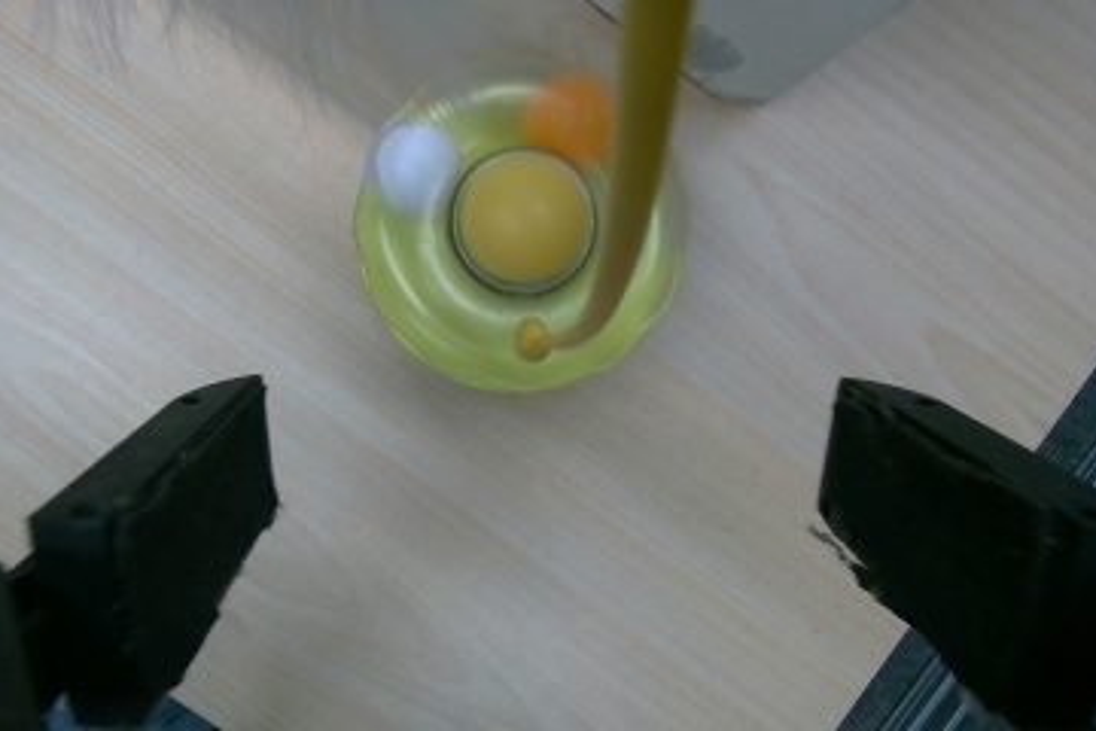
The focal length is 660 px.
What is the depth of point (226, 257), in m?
0.217
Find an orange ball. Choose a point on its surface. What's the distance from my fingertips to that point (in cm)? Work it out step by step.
Where the fingertips would meet: at (541, 403), depth ≈ 11.2 cm
Orange ball: at (567, 120), depth ≈ 17.0 cm
Forward = object depth − fingertip depth = 17.0 − 11.2 = 5.8 cm
Right of the fingertips ≈ 1.1 cm
Down from the fingertips ≈ -6.9 cm
Total distance = √(forward² + right² + down²) = √(5.8² + 1.1² + (-6.9)²) = 9.1 cm
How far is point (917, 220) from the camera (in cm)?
22.9
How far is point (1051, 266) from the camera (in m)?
0.232
